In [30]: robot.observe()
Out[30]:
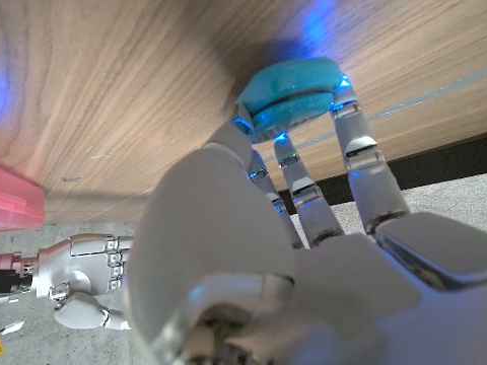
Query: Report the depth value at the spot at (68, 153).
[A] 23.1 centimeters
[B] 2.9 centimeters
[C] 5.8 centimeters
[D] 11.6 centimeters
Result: [A]
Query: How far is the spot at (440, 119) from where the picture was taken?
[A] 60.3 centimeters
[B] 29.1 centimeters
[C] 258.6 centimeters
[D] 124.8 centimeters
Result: [B]
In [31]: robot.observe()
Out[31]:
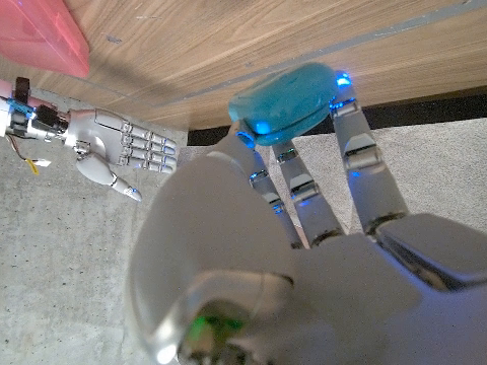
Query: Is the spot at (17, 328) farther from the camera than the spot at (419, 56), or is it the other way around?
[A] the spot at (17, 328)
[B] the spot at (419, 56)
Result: [A]
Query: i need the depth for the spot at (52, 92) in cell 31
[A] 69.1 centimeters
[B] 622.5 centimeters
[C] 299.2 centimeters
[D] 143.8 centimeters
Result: [A]
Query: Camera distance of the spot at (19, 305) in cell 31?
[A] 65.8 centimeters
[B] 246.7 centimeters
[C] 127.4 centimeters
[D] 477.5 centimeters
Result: [A]
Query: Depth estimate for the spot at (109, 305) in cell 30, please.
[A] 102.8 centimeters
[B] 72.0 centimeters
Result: [B]
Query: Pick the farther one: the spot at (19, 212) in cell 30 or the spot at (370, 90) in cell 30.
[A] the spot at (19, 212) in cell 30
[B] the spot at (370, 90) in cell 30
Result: [A]
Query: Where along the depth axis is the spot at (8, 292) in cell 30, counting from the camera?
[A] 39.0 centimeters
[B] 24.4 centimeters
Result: [B]
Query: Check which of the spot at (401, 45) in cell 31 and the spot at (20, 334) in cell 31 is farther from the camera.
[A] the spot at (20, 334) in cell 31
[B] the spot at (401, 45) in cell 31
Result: [A]
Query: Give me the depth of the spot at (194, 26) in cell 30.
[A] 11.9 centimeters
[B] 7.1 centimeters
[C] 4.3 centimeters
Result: [A]
